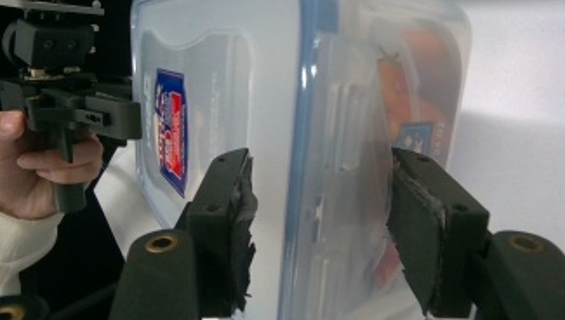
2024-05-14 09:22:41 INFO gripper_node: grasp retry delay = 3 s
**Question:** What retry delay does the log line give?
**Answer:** 3 s

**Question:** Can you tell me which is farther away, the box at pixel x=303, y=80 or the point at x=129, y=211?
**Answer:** The point at x=129, y=211.

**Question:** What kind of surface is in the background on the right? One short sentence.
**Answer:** It's a plain white or light grey surface.

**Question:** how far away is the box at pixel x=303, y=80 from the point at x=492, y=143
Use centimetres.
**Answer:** 10.6 cm.

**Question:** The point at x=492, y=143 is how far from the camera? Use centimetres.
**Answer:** 14.7 cm.

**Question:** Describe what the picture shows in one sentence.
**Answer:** A clear plastic container with a blue-edged lid and orange-red items inside sits between the black jaws of a gripper, while a hand holds another black device at the left.

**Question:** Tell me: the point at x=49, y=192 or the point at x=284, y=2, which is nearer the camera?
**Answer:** The point at x=284, y=2.

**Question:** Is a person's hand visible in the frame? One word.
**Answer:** Yes

